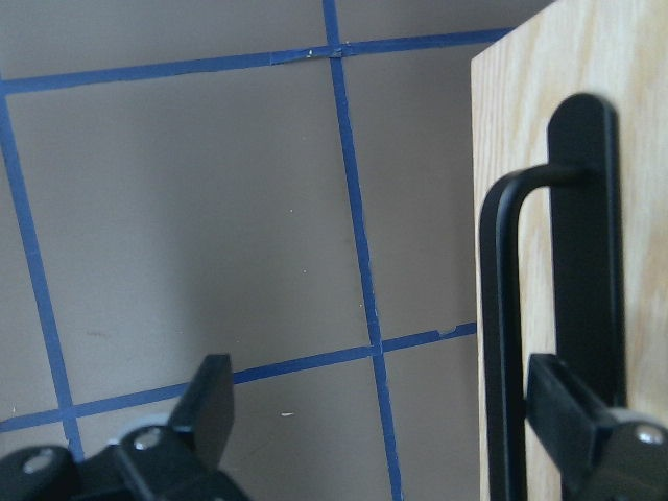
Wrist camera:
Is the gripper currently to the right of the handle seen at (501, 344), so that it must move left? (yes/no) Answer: No.
